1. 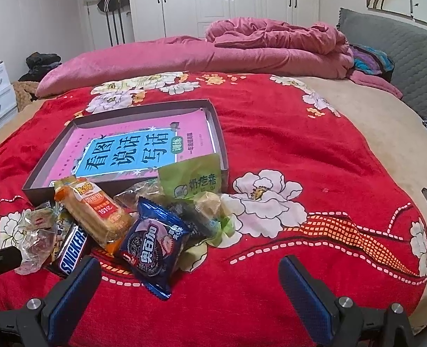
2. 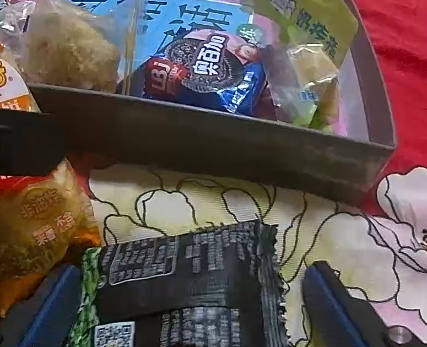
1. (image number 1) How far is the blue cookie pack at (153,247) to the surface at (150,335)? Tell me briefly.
Best guess: 8.1 centimetres.
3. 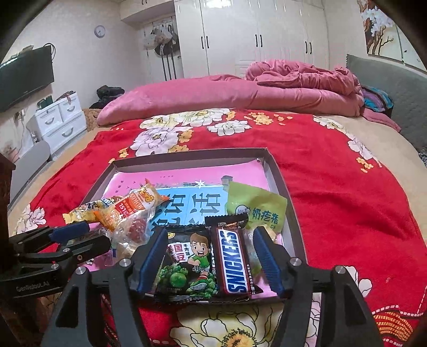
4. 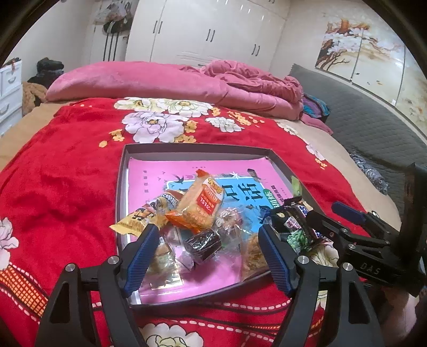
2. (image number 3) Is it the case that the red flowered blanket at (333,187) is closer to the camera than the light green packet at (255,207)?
No
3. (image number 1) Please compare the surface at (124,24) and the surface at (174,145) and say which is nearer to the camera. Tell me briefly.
Pretty sure it's the surface at (174,145).
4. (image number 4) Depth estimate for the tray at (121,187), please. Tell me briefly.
19.0 centimetres.
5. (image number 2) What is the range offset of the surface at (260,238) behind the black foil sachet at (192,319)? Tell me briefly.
My estimate is 2.4 centimetres.
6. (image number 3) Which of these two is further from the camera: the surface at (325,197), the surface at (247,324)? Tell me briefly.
The surface at (325,197) is the farther one.
